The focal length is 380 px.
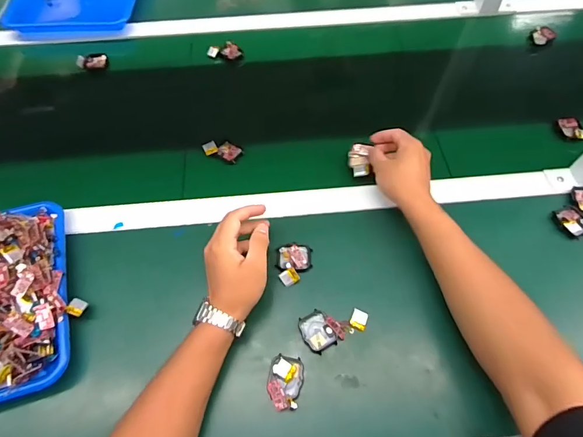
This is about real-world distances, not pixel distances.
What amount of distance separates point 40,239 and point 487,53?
884mm

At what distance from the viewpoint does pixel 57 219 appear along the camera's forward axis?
504 millimetres

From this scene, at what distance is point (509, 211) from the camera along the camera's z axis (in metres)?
0.521

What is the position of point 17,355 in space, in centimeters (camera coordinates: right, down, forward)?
(-30.0, 15.0, 41.6)

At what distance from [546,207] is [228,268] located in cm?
45.0

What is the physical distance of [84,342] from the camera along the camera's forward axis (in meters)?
0.467

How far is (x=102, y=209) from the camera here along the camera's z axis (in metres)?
0.556

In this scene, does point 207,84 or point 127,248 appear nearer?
point 127,248

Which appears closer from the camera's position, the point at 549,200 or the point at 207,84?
the point at 549,200

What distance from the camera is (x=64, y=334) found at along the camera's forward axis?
43.8 cm

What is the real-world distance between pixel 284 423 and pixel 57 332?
27.9cm

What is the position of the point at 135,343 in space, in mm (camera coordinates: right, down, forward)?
(-217, 174, 527)

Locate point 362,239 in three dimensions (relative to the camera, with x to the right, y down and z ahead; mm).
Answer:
(95, 28, 503)

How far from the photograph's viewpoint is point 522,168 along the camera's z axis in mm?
697

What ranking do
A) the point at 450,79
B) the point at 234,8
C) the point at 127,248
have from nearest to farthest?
the point at 127,248 < the point at 234,8 < the point at 450,79

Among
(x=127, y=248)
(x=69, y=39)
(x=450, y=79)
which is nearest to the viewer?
(x=127, y=248)

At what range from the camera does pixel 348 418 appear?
42.4cm

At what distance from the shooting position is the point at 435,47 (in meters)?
0.873

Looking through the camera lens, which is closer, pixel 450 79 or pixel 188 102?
pixel 188 102

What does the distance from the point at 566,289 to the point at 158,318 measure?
0.554m

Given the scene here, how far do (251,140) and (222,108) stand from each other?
0.086 metres

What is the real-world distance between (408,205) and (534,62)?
0.495m

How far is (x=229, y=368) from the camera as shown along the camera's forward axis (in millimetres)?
435
